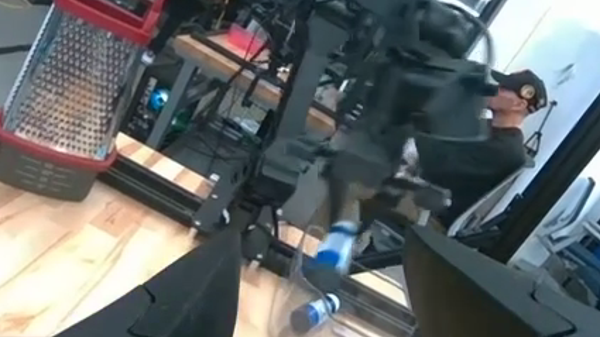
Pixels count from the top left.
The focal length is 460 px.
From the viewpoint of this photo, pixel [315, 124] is 6.4 ft away.
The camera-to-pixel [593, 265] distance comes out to 13.3 ft.
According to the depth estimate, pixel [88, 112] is 1.9 ft from the camera.
